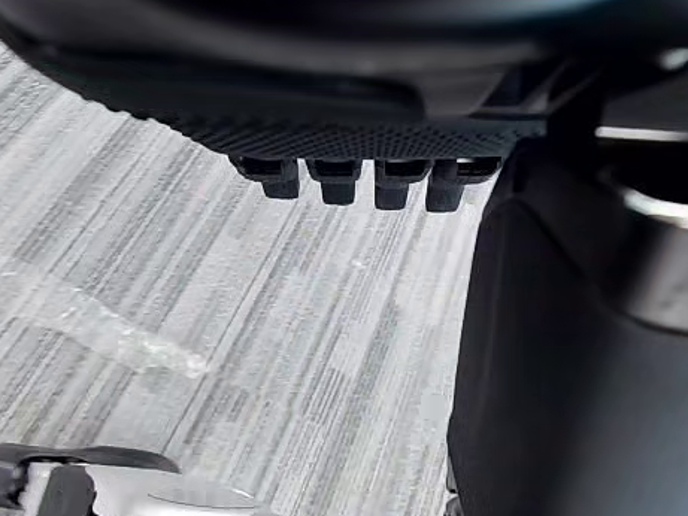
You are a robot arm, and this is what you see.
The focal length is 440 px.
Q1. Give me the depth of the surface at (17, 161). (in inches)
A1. Approximately 22.9 inches.

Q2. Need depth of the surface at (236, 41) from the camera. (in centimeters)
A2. Somewhere near 4.4 centimeters.

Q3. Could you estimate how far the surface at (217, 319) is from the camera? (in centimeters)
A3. Looks like 62.7 centimeters.

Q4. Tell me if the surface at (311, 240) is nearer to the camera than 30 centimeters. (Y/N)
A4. N

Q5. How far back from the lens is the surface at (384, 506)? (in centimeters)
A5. Around 65.7 centimeters.

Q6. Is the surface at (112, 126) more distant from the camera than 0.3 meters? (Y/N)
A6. Y

